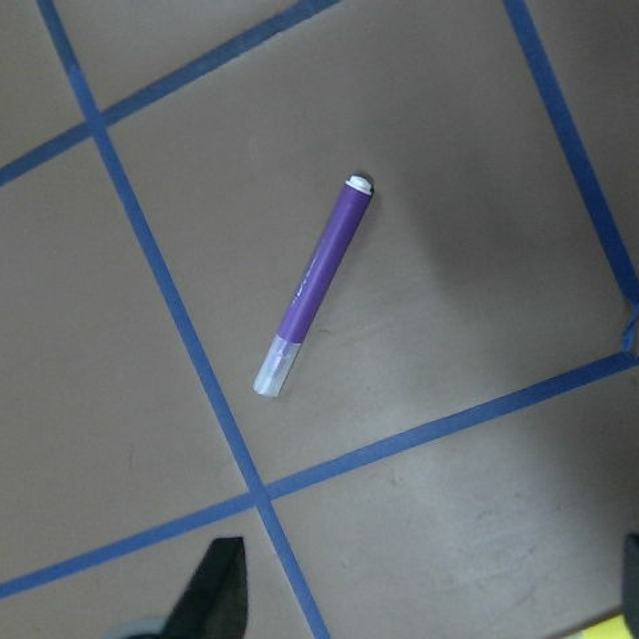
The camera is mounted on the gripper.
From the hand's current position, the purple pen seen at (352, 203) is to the left.
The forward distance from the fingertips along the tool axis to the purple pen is 183 mm.
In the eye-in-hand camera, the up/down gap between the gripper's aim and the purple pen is 103 mm up.
